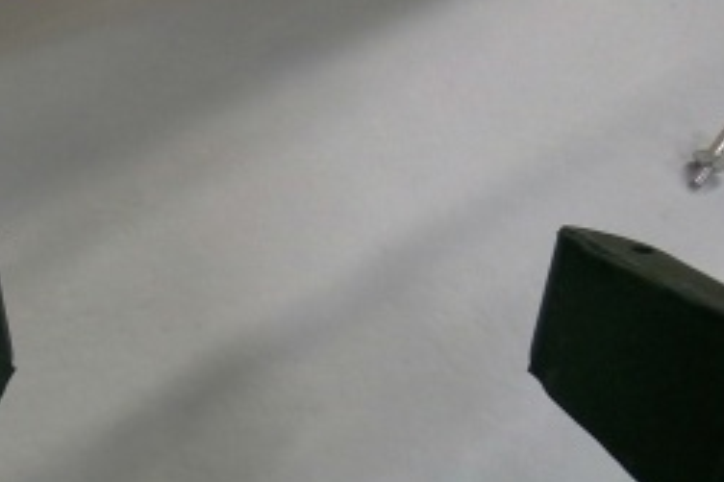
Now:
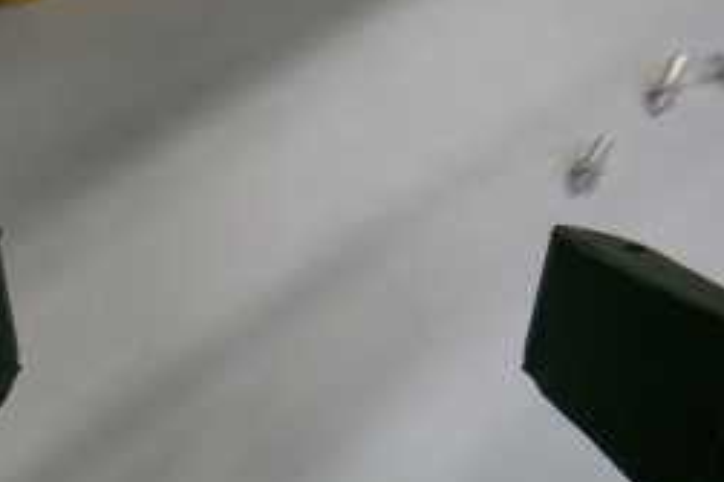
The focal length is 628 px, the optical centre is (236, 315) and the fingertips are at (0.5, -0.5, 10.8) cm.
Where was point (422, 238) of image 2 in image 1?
[516, 228]
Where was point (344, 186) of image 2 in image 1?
[426, 168]
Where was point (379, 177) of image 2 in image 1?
[466, 161]
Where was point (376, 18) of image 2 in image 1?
out of view
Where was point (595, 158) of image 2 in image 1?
[721, 149]
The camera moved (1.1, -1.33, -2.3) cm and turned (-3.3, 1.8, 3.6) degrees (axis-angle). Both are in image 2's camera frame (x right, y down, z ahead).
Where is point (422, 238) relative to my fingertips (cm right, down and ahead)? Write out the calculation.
Same point in image 1: (516, 228)
Lens distortion: small
With the camera's turn undone = (516, 228) rotated by (3.3, -1.8, -3.6) degrees = (488, 175)
Parallax in x = 488 - 422 = 66 px
Pixels from centre = 488 - 236 = 252 px
Depth = (focal length * move right - pixels from centre * move ahead) / parallax = (628 * 1.1 - 252 * (-2.3)) / 66 = (690.8 - (-579.6)) / 66 = 1270.4 / 66 = 19.2 cm
Right of the camera = (x - centre x) * depth / focal length = (422 - 236) * 19.2 / 628 = 5.7 cm
Down from the camera = (y - centre y) * depth / focal length = (238 - 315) * 19.2 / 628 = -2.4 cm
From the fingertips = (right, down, depth) - fingertips = (5.7, -2.4, 19.2) - (0.5, -0.5, 10.8) = (5.2, -1.9, 8.4) cm
Between the fingers? no
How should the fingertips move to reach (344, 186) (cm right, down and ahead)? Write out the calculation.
Same point in image 1: (426, 168)
Lens distortion: small
With the camera's turn undone = (426, 168) rotated by (3.3, -1.8, -3.6) degrees = (397, 120)
Parallax in y = 120 - 186 = -66 px
Pixels from centre = 120 - 315 = -195 px
Depth = (focal length * move down - pixels from centre * move ahead) / parallax = (628 * (-1.33) - (-195) * (-2.3)) / (-66) = (-835.24 - 448.5) / (-66) = -1283.74 / (-66) = 19.5 cm
Right of the camera = (x - centre x) * depth / focal length = (344 - 236) * 19.5 / 628 = 3.4 cm
Down from the camera = (y - centre y) * depth / focal length = (186 - 315) * 19.5 / 628 = -4.0 cm
From the fingertips = (right, down, depth) - fingertips = (3.4, -4.0, 19.5) - (0.5, -0.5, 10.8) = (2.9, -3.5, 8.7) cm
Between the fingers? no
